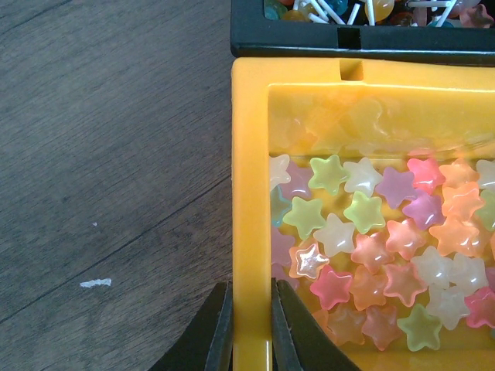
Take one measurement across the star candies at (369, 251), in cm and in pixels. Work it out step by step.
Physical size: about 1.8 cm
Edge pixels: (357, 236), (380, 265)
Apparent size = sqrt((380 - 357)^2 + (265 - 236)^2) = 37 px
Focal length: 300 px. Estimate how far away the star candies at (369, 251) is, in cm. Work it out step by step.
Distance = focal length * physical size / apparent size = 300 * 1.8 / 37 = 14.6 cm
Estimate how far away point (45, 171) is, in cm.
15.6
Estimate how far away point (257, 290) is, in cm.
8.0
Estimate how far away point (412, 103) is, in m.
0.10
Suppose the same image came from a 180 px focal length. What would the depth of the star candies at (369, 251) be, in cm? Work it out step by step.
Distance = focal length * physical size / apparent size = 180 * 1.8 / 37 = 8.8 cm
